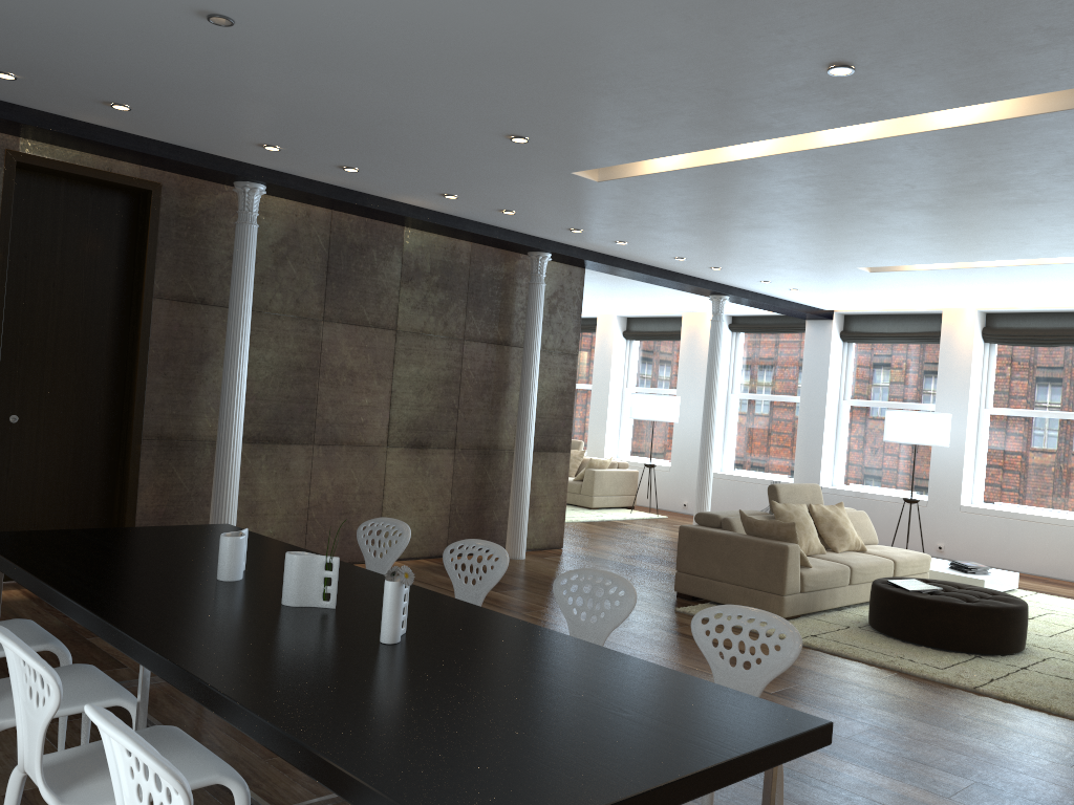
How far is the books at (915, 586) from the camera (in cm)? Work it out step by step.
Edges: (888, 581), (942, 590)
Actual size ≈ 39.7 cm
Size in pixels = √((942 - 888)² + (590 - 581)²) = 55 px
Focal length ≈ 930 px
Depth = focal length · actual size / size in pixels = 930 · 39.7 / 55 = 671.3 cm
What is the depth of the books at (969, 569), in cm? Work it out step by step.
Edges: (949, 566), (988, 572)
Actual size ≈ 38.9 cm
Size in pixels = √((988 - 949)² + (572 - 566)²) = 39 px
Depth = focal length · actual size / size in pixels = 930 · 38.9 / 39 = 927.6 cm
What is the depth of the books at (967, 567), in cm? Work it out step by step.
Edges: (949, 565), (989, 569)
Actual size ≈ 39.0 cm
Size in pixels = √((989 - 949)² + (569 - 565)²) = 40 px
Depth = focal length · actual size / size in pixels = 930 · 39.0 / 40 = 906.8 cm
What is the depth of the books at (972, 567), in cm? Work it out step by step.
Edges: (949, 564), (990, 567)
Actual size ≈ 40.2 cm
Size in pixels = √((990 - 949)² + (567 - 564)²) = 41 px
Depth = focal length · actual size / size in pixels = 930 · 40.2 / 41 = 911.9 cm
